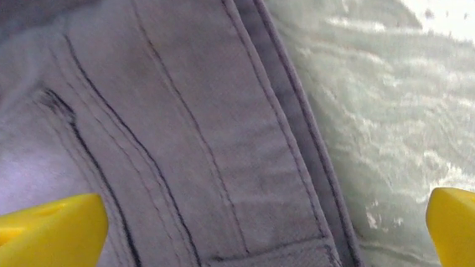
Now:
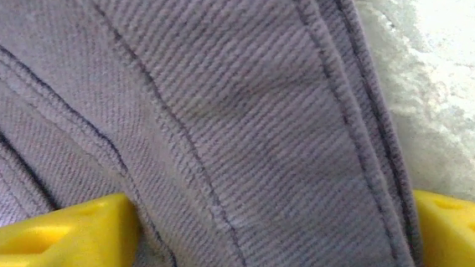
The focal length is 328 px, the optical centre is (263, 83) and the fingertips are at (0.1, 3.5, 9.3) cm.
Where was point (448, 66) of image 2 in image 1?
[368, 122]
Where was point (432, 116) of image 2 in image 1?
[361, 152]
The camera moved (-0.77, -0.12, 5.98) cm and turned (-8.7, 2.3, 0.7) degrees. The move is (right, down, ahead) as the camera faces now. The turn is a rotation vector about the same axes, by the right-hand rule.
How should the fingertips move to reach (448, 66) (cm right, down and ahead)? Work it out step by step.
Match in image 1: (368, 122)
Lens distortion: small
Without the rotation = (368, 122) rotated by (8.7, -2.3, -0.7) degrees = (353, 71)
Parallax in x = 353 − 448 = -95 px
Pixels from centre = 353 − 263 = 90 px
Depth = (focal length × move right − pixels from centre × move ahead) ÷ parallax = (328 × (-0.77) − 90 × 5.98) ÷ (-95) = (-252.56 − 538.2) ÷ (-95) = -790.76 ÷ (-95) = 8.3 cm
Right of the camera = (x − centre x) × depth ÷ focal length = (448 − 263) × 8.3 ÷ 328 = 4.7 cm
Down from the camera = (y − centre y) × depth ÷ focal length = (66 − 83) × 8.3 ÷ 328 = -0.4 cm
Offset = (right, down, depth) − fingertips = (4.7, -0.4, 8.3) − (0.1, 3.5, 9.3) = (4.6, -3.9, -1.0) cm
Between the fingers? no
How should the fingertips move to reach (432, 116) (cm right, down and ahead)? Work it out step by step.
Match in image 1: (361, 152)
Lens distortion: small
Without the rotation = (361, 152) rotated by (8.7, -2.3, -0.7) degrees = (346, 100)
Parallax in x = 346 − 432 = -86 px
Pixels from centre = 346 − 263 = 83 px
Depth = (focal length × move right − pixels from centre × move ahead) ÷ parallax = (328 × (-0.77) − 83 × 5.98) ÷ (-86) = (-252.56 − 496.34) ÷ (-86) = -748.9 ÷ (-86) = 8.7 cm
Right of the camera = (x − centre x) × depth ÷ focal length = (432 − 263) × 8.7 ÷ 328 = 4.5 cm
Down from the camera = (y − centre y) × depth ÷ focal length = (116 − 83) × 8.7 ÷ 328 = 0.9 cm
Offset = (right, down, depth) − fingertips = (4.5, 0.9, 8.7) − (0.1, 3.5, 9.3) = (4.4, -2.6, -0.6) cm
Between the fingers? no
